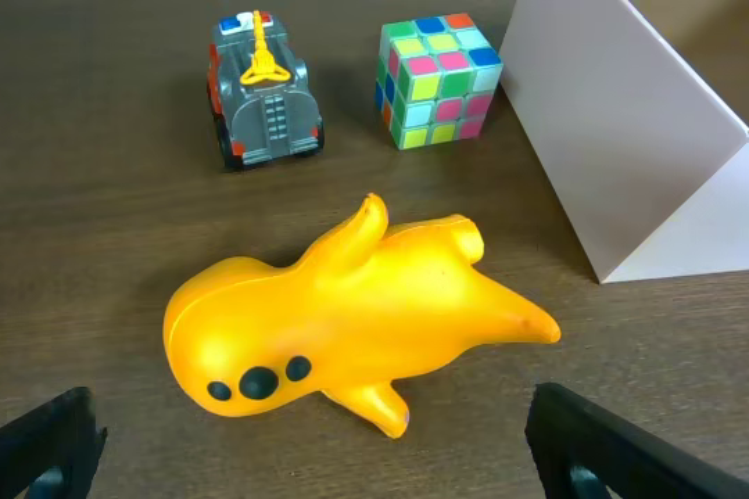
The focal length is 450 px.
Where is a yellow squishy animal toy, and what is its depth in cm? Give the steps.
Pixel: (346, 319)
Opposite edges: (207, 411), (483, 243)
Span in the image = sqrt((483 - 207)^2 + (411 - 243)^2) = 323 px
Real span: about 12.6 cm
Distance from the camera = focal length * real span / span in the image = 450 * 12.6 / 323 = 17.6 cm
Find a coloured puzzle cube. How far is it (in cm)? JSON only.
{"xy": [436, 79], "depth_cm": 25.1}
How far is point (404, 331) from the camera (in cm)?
16.9
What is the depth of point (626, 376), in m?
0.211
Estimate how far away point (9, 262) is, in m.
0.252
